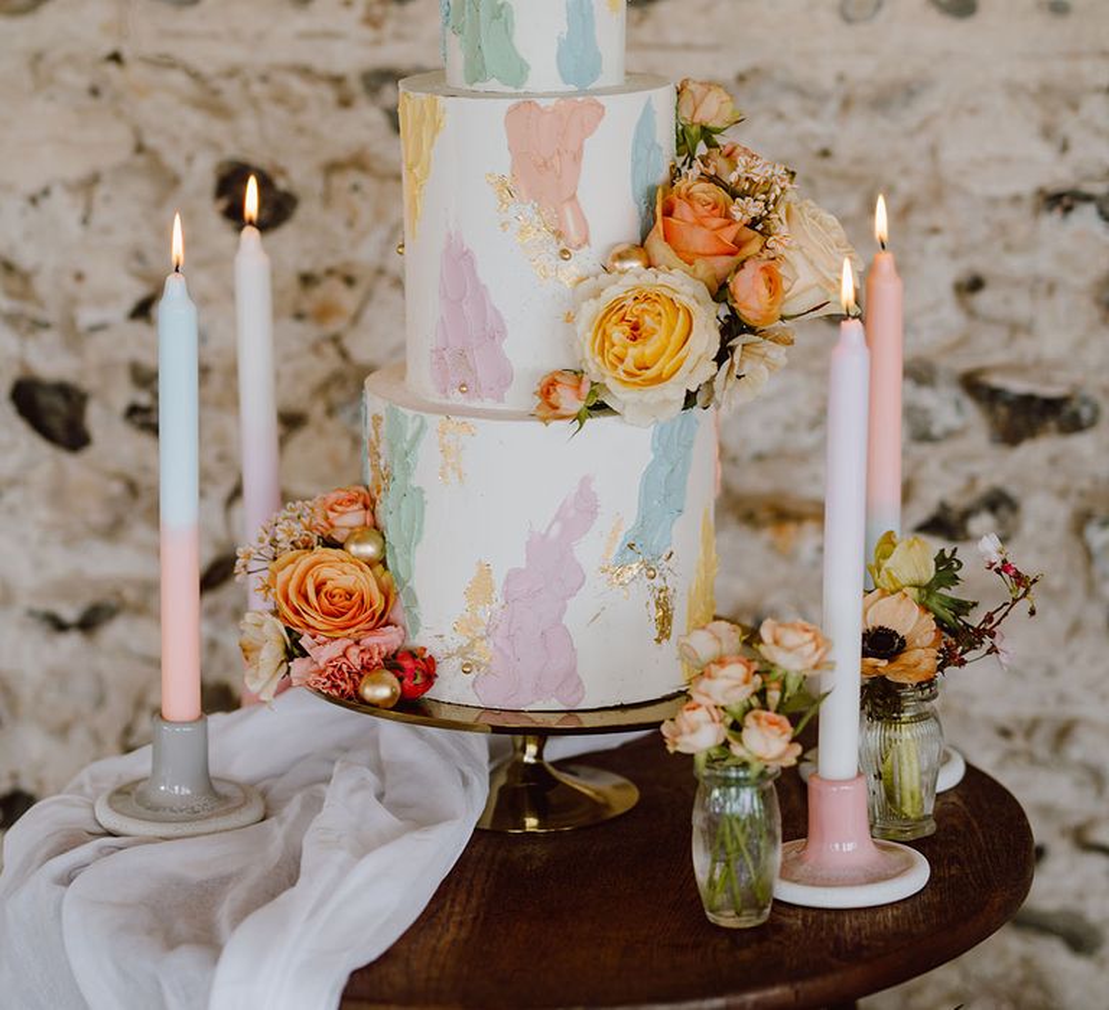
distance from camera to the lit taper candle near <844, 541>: 146 cm
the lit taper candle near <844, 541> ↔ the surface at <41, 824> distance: 50 cm
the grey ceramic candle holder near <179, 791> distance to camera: 161 cm
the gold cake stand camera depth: 167 cm
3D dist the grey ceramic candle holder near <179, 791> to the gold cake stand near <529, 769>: 21 cm
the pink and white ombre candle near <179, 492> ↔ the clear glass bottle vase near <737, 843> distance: 39 cm
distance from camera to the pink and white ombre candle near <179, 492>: 159 cm
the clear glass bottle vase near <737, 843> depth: 145 cm
